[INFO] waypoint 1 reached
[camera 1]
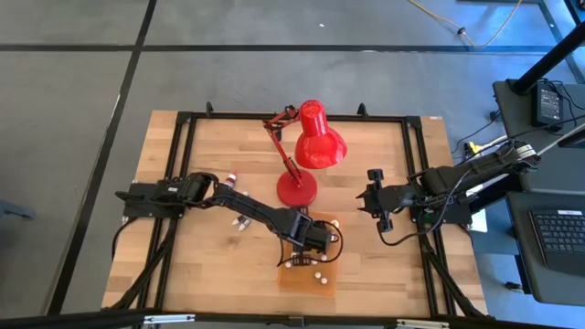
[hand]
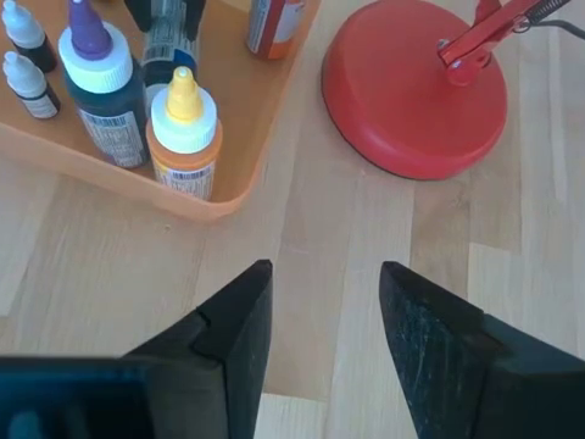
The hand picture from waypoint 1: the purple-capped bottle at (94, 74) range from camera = 6 inches
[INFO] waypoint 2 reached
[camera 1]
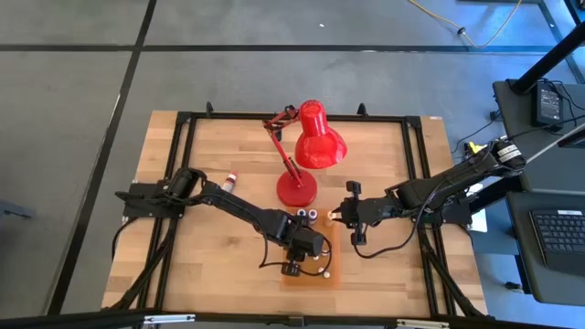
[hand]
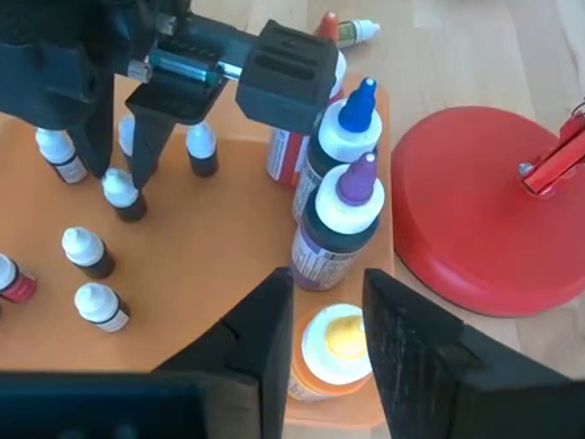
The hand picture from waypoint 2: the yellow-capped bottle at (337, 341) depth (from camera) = 6 inches
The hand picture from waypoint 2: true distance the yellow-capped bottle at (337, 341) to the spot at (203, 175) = 7 inches
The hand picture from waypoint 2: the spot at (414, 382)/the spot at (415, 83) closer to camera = the spot at (414, 382)
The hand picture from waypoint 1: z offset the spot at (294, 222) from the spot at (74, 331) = 2 inches
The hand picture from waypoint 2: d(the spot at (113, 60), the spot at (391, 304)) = 4 inches
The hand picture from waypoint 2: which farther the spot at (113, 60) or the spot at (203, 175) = the spot at (203, 175)
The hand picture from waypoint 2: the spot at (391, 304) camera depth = 3 inches
